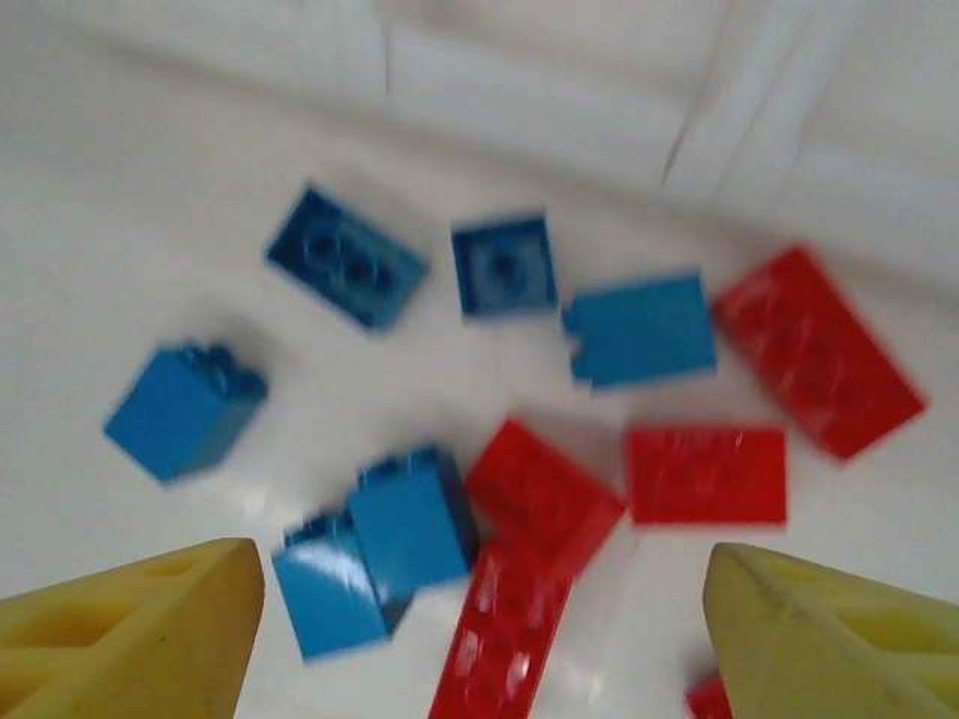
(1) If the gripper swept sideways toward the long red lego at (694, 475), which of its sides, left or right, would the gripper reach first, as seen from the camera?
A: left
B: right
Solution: A
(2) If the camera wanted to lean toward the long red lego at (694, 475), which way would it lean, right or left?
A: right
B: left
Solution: A
